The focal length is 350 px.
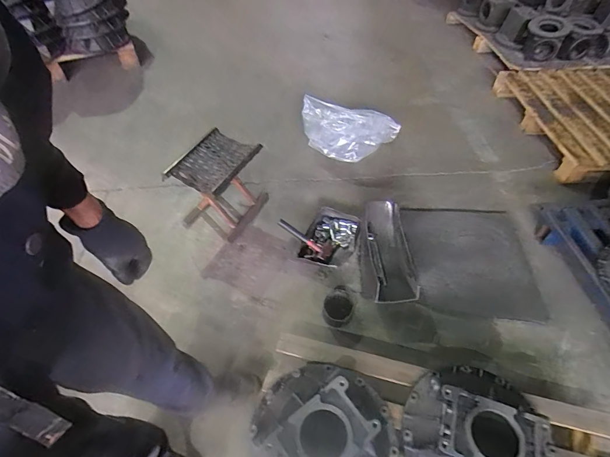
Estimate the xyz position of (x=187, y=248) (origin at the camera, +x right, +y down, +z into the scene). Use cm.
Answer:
(-49.2, 8.4, 146.8)

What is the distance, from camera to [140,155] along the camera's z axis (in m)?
1.983

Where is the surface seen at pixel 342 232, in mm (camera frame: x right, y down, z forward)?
(160, 16, 1492)

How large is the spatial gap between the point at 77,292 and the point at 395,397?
86.6 cm

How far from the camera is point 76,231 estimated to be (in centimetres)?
51.8

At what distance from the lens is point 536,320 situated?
122.4 centimetres

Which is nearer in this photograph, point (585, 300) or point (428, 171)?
point (585, 300)

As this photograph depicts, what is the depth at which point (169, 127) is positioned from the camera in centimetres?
215.7

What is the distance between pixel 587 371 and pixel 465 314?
0.386 meters

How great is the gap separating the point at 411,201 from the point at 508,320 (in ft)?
2.106

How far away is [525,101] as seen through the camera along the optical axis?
1.946 m

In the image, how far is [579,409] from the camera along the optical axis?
94.5cm

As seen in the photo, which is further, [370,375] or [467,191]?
[467,191]

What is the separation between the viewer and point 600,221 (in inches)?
51.83

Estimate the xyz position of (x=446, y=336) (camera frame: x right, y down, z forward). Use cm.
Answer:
(49.8, 37.9, 123.6)

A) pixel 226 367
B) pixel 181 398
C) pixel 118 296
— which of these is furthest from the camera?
pixel 226 367

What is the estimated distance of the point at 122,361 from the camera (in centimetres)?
59.8

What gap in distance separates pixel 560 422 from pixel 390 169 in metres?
1.184

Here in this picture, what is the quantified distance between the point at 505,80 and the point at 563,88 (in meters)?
0.287

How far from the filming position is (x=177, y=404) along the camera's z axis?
0.917m

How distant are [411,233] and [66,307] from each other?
1289 mm

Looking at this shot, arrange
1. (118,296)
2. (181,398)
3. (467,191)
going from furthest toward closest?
(467,191)
(181,398)
(118,296)
